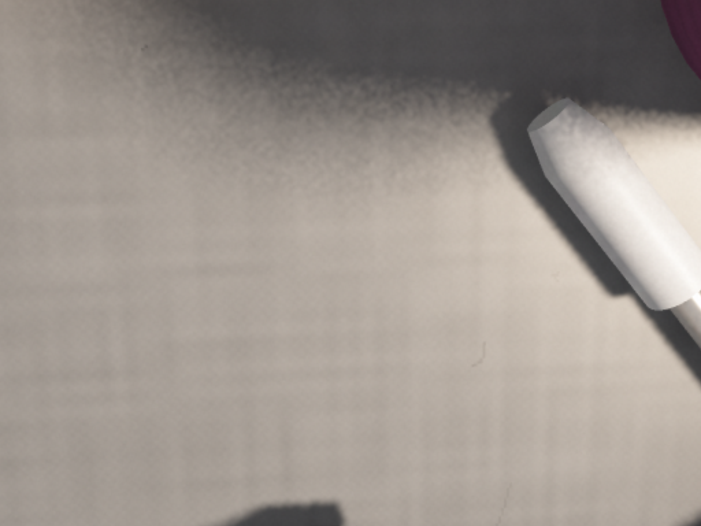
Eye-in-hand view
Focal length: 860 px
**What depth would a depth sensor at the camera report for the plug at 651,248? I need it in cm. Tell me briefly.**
Roughly 12.3 centimetres.

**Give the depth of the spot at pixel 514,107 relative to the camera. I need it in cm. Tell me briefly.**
I'd estimate 12.7 centimetres.

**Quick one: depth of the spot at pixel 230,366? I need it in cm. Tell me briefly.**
Maybe 12.9 centimetres.

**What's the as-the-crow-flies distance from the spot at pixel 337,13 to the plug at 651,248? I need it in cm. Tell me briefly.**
Estimated: 5.6 centimetres.

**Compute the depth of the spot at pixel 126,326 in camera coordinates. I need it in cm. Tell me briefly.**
It's roughly 12.6 centimetres from the lens.

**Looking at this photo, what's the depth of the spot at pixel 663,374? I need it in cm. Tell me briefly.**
Its depth is about 13.9 centimetres.

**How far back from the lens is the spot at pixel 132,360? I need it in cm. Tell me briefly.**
I'd estimate 12.7 centimetres.

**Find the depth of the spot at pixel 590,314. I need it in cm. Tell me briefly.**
I'd estimate 13.5 centimetres.

